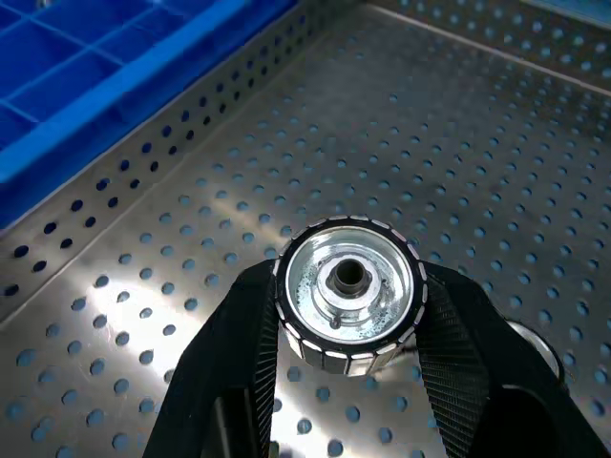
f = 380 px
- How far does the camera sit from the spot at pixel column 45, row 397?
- 6.7 inches
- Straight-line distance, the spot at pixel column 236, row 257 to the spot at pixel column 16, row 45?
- 7.7 inches
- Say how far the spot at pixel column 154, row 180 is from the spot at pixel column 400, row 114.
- 7.2 inches
